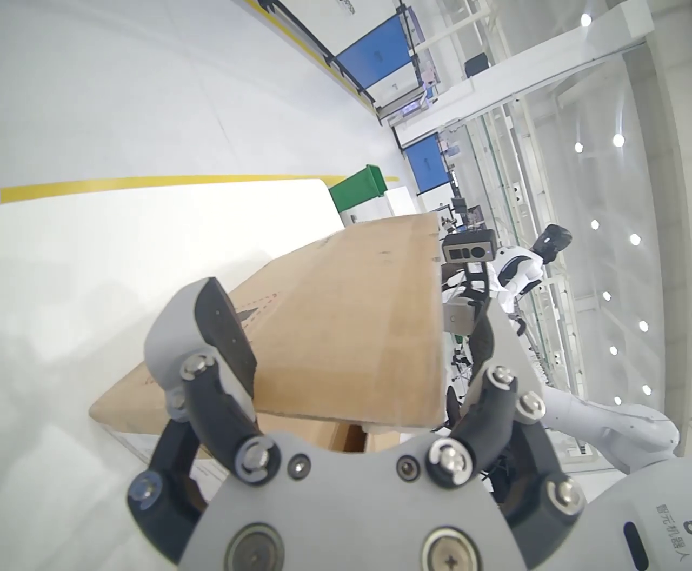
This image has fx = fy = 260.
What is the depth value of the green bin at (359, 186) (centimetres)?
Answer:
About 198 cm from the camera.
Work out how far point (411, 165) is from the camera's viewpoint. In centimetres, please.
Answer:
The depth is 590 cm.
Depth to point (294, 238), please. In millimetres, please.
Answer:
Looks like 516 mm.
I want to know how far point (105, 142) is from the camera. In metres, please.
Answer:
I'd estimate 0.81 m.
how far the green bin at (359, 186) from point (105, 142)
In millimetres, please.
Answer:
Estimated: 1496 mm.
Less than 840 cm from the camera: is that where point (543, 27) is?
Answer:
yes
